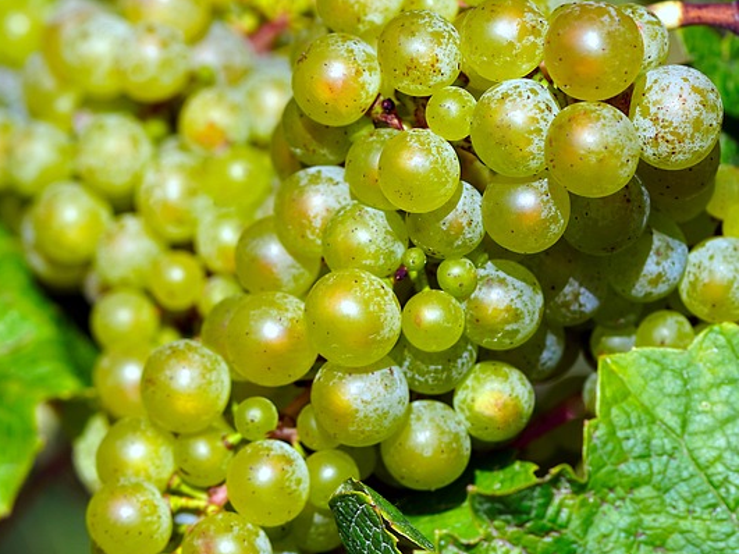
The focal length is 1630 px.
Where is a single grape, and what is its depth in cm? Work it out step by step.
Pixel: (427, 447)
Edge pixels: (401, 483), (454, 411)
Size in the image = √((454 − 401)² + (483 − 411)²) = 89 px
True size ≈ 1.3 cm
Depth = focal length × true size ÷ size in the image = 1630 × 1.3 ÷ 89 = 23.8 cm
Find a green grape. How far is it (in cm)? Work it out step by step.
Pixel: (675, 116)
Edge pixels: (672, 64), (679, 169)
Size in the image = √((679 − 672)² + (169 − 64)²) = 105 px
True size ≈ 1.4 cm
Depth = focal length × true size ÷ size in the image = 1630 × 1.4 ÷ 105 = 21.7 cm
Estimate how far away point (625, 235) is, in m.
0.23
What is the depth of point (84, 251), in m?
0.29
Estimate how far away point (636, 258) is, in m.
0.23
